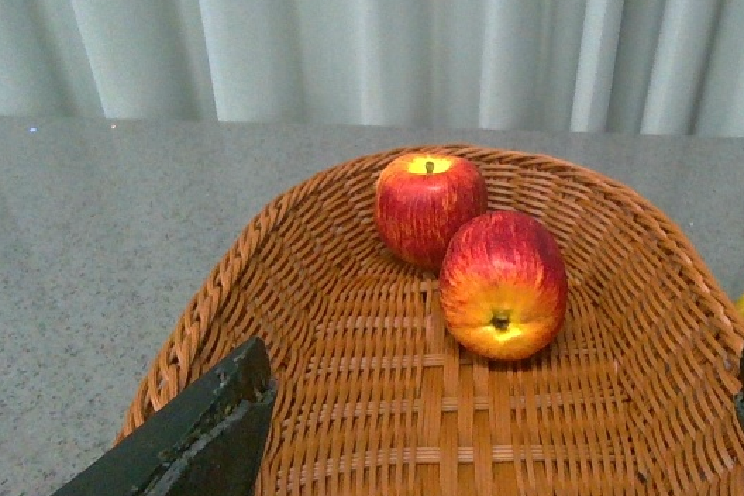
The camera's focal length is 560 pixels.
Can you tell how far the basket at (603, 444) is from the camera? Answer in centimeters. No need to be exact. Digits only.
25

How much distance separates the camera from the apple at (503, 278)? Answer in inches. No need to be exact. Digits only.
10

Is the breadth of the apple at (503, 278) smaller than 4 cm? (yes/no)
no

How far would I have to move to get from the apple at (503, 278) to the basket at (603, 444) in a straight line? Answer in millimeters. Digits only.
86

